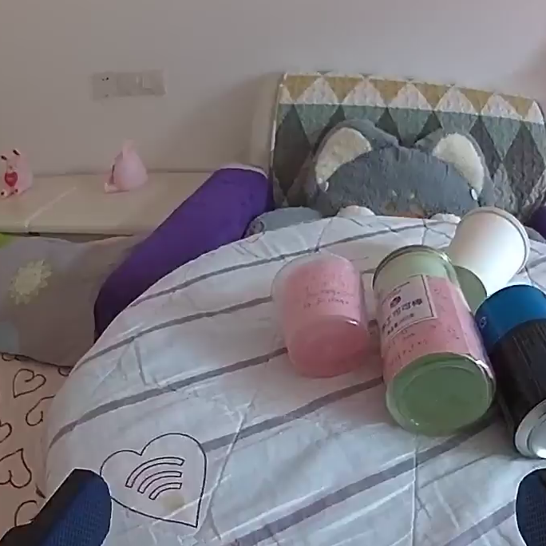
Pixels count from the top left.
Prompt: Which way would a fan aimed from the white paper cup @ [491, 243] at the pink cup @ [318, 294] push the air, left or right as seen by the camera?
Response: Left.

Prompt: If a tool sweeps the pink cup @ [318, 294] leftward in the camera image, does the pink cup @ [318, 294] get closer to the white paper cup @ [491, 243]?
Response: No.

